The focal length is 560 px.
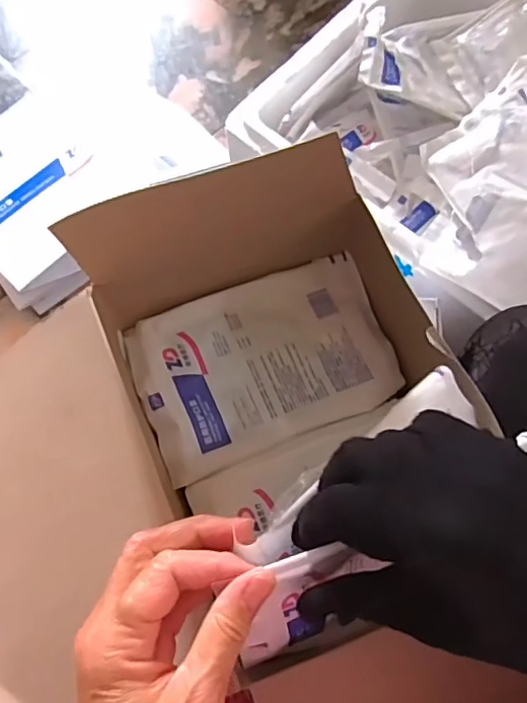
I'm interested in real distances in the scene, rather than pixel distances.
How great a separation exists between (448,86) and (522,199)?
21.2 centimetres

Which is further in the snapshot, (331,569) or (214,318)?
(214,318)

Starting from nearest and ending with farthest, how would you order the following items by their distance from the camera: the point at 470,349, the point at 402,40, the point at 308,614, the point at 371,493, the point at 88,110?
1. the point at 371,493
2. the point at 308,614
3. the point at 470,349
4. the point at 402,40
5. the point at 88,110

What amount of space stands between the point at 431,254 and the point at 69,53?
88.3 centimetres

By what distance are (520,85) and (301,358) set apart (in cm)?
45.8

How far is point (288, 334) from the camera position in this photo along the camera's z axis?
438mm

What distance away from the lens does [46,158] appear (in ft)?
3.091

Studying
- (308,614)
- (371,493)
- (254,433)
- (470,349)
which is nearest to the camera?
(371,493)

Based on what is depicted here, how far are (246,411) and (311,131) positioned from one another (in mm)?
398

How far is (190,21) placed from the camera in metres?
1.150

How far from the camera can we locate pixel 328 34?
0.737 m

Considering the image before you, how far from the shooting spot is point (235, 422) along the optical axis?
1.342ft

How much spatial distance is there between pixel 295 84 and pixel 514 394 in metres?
0.469

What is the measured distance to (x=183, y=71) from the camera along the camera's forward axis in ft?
3.610

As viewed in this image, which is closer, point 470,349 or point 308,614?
point 308,614

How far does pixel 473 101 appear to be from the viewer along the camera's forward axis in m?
0.703

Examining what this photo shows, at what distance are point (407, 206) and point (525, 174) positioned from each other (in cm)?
14.1

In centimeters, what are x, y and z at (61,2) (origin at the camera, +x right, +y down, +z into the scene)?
(-39.6, -68.0, 118.2)

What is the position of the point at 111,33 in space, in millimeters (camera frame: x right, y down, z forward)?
(-290, -606, 1151)

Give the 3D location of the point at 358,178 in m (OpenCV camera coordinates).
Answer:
(0.110, -0.197, 0.670)

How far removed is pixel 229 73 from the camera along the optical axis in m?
1.092

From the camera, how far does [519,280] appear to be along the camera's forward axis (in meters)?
0.569
